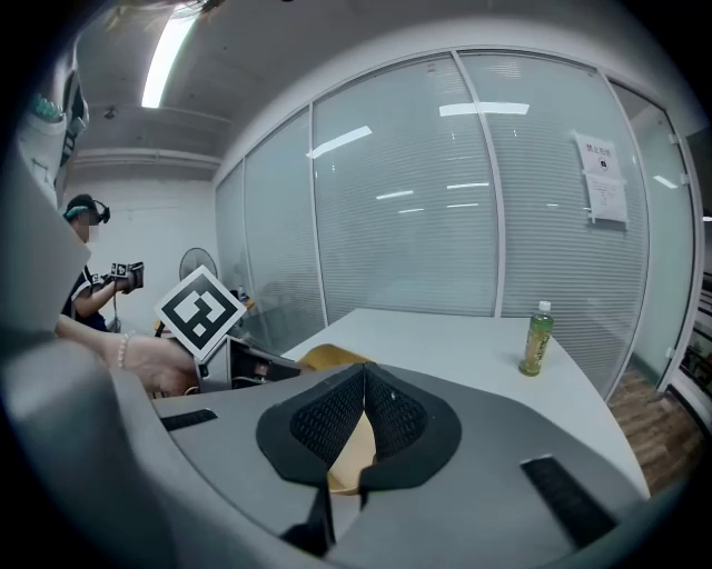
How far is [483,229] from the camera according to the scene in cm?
67.7

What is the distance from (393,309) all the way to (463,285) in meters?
0.410

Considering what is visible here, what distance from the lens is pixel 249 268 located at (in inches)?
65.72

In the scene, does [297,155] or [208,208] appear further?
[208,208]

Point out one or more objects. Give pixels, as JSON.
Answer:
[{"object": "bottle", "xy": [537, 338]}]

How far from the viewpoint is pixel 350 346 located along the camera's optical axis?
63.0cm

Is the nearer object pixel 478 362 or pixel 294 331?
pixel 478 362

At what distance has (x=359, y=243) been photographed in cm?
100.2

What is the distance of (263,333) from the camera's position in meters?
1.815

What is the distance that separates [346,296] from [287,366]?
3.118ft

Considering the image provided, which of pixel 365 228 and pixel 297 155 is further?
pixel 297 155

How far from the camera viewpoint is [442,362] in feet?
1.537

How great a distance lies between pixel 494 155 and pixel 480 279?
0.624 m

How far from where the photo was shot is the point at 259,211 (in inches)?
56.03

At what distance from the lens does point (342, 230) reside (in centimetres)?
104.1

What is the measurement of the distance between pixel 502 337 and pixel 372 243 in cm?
79.1

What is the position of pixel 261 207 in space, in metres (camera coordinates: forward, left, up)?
(1.398, 0.929, 0.720)

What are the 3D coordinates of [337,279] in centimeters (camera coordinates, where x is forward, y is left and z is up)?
(112.5, 14.6, 2.0)
